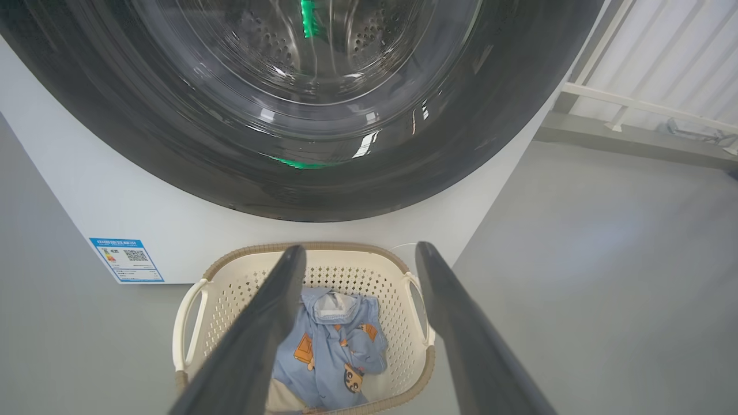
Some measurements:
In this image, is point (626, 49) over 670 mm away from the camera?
Yep.

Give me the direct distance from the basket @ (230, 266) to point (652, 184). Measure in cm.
150.5 cm.

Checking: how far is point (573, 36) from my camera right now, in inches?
9.4 in.

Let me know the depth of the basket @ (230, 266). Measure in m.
0.389 m.

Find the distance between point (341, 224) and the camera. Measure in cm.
42.4 cm.

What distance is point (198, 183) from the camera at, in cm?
29.7 cm.

